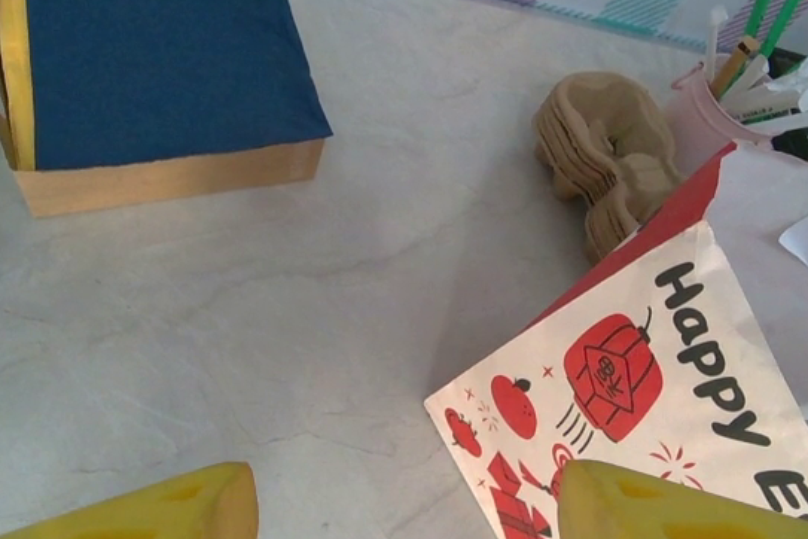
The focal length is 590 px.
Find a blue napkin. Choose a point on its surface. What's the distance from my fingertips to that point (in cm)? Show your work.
Where the fingertips would meet: pixel (407, 492), depth ~ 9.3 cm
Blue napkin: pixel (158, 67), depth ~ 44.2 cm
Forward = object depth - fingertip depth = 44.2 - 9.3 = 34.9 cm
Right of the fingertips ~ -18.6 cm
Down from the fingertips ~ -19.0 cm
Total distance = sqrt(forward**2 + right**2 + down**2) = sqrt(34.9**2 + (-18.6)**2 + (-19.0)**2) = 43.9 cm
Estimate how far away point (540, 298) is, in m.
0.50
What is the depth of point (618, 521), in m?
0.07
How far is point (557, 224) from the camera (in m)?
0.54
